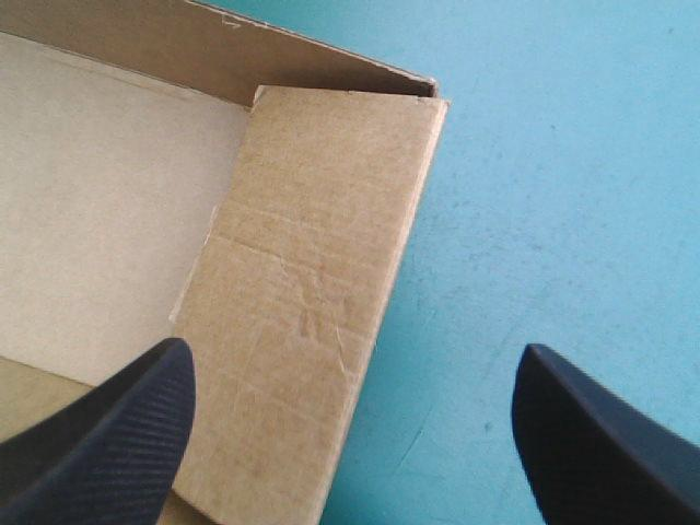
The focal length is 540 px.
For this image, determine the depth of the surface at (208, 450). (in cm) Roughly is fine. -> 20
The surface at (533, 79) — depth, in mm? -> 311
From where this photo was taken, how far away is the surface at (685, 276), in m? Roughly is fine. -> 0.30
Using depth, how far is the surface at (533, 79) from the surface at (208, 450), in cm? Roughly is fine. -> 26
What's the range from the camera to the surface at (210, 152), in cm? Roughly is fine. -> 31
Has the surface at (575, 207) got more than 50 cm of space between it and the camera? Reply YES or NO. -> NO.
